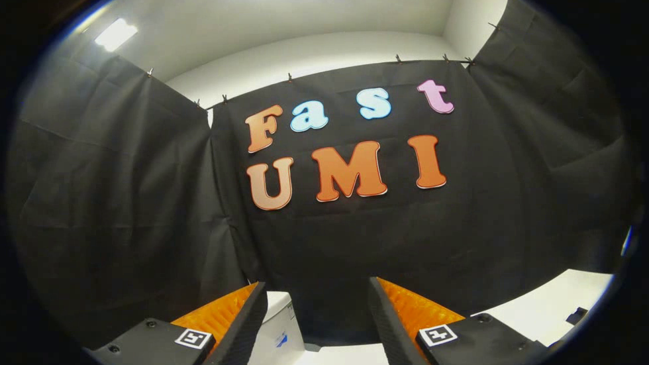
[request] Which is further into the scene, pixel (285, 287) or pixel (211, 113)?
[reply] For pixel (285, 287) versus pixel (211, 113), the deeper object is pixel (211, 113).
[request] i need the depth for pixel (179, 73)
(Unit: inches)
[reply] Pixel (179, 73) lies at roughly 95.8 inches from the camera.
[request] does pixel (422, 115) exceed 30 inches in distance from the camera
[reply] Yep.
